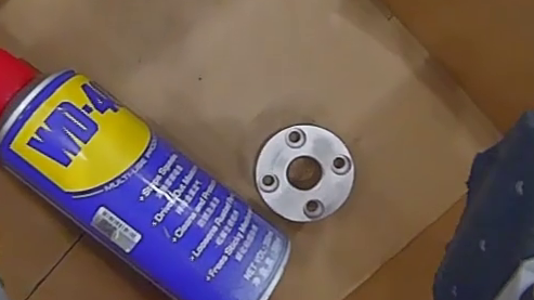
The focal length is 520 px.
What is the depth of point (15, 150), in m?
0.256
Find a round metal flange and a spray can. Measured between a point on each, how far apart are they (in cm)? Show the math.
Round metal flange: at (302, 165), depth ~ 30.6 cm
Spray can: at (86, 153), depth ~ 25.5 cm
Difference across the image ~ 11.4 cm
Depth difference = 30.6 - 25.5 = 5.1 cm
Straight-line distance = sqrt(difference across the image**2 + depth difference**2) = sqrt(11.4**2 + 5.1**2) = 12.5 cm
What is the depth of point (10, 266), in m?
0.219
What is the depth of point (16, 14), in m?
0.312
